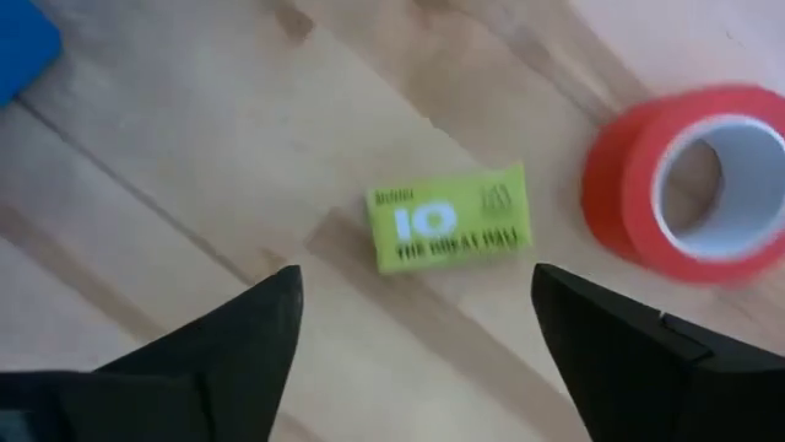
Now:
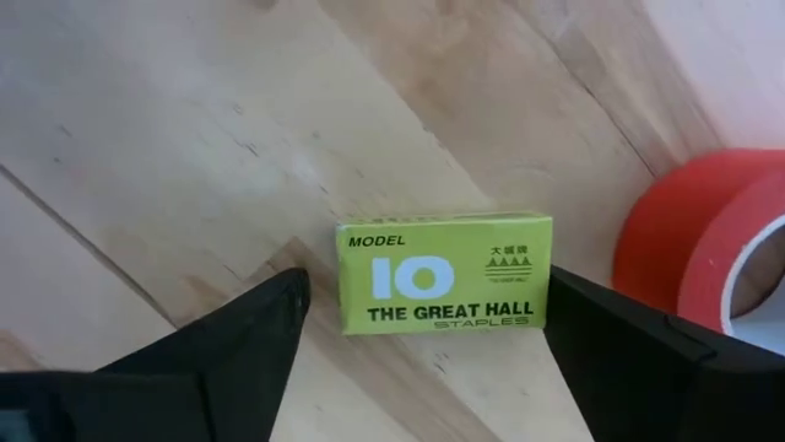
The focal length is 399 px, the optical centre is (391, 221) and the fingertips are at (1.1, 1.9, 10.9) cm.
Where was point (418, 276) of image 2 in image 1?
[430, 219]
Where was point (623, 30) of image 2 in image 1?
[557, 23]
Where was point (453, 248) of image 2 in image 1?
[452, 195]
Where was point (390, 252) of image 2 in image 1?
[407, 204]
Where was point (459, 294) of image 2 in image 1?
[461, 228]
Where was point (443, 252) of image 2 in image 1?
[446, 198]
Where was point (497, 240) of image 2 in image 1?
[484, 185]
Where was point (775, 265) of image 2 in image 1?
[702, 179]
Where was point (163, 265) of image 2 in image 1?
[241, 241]
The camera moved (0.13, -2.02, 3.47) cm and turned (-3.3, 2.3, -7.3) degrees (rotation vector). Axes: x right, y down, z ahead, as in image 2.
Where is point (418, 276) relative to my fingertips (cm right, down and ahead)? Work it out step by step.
Match in image 1: (430, 219)
Lens distortion: small
With the camera's turn undone = (430, 219) rotated by (3.3, -2.3, 7.3) degrees = (415, 200)
Parallax in y = 200 - 276 = -76 px
Pixels from centre = 200 - 221 = -21 px
Depth = (focal length · move down - pixels from centre · move ahead) / parallax = (399 · (-2.02) - (-21) · 3.47) / (-76) = (-805.98 - (-72.87)) / (-76) = -733.11 / (-76) = 9.6 cm
Right of the camera = (x - centre x) · depth / focal length = (418 - 391) · 9.6 / 399 = 0.6 cm
Down from the camera = (y - centre y) · depth / focal length = (276 - 221) · 9.6 / 399 = 1.3 cm
From the fingertips = (right, down, depth) - fingertips = (0.6, 1.3, 9.6) - (1.1, 1.9, 10.9) = (-0.5, -0.6, -1.3) cm
Is that point where the fingertips would close? yes
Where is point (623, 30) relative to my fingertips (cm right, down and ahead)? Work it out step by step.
Match in image 1: (557, 23)
Lens distortion: small
With the camera's turn undone = (557, 23) rotated by (3.3, -2.3, 7.3) degrees = (568, 20)
Parallax in x = 568 - 623 = -55 px
Pixels from centre = 568 - 391 = 177 px
Depth = (focal length · move right - pixels from centre · move ahead) / parallax = (399 · 0.13 - 177 · 3.47) / (-55) = (51.87 - 614.19) / (-55) = -562.32 / (-55) = 10.2 cm
Right of the camera = (x - centre x) · depth / focal length = (623 - 391) · 10.2 / 399 = 5.9 cm
Down from the camera = (y - centre y) · depth / focal length = (30 - 221) · 10.2 / 399 = -4.9 cm
From the fingertips = (right, down, depth) - fingertips = (5.9, -4.9, 10.2) - (1.1, 1.9, 10.9) = (4.8, -6.8, -0.7) cm
Is that point where the fingertips would close? no
